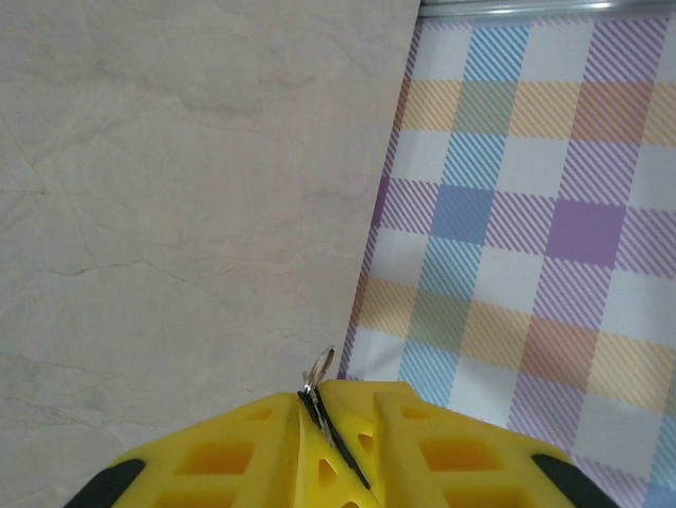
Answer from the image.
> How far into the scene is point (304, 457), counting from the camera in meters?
0.102
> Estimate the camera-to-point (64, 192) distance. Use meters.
0.241
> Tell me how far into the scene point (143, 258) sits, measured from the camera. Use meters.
0.298
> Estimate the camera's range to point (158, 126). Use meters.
0.288
